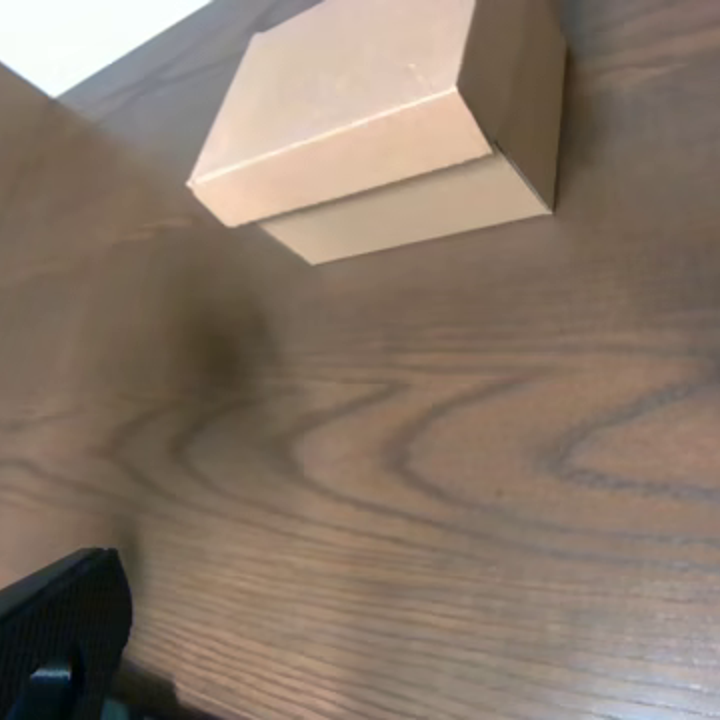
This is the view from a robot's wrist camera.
Q: If the jaws kept going straight ahead, would they pass within 2 centimeters of the cardboard box at (381, 149)?
(A) No (B) Yes
A: A
Q: Approach-axis distance from fingertips to the cardboard box at (381, 149), please.
(A) 46.0 centimeters (B) 27.0 centimeters (C) 15.8 centimeters (D) 9.2 centimeters
A: B
